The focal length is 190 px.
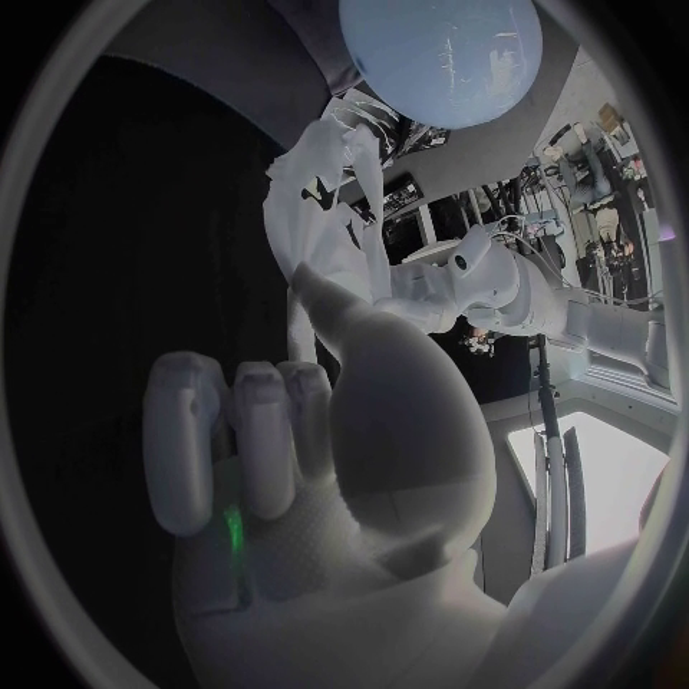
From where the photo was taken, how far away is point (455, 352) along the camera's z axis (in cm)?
234.8

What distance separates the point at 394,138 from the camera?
285 millimetres
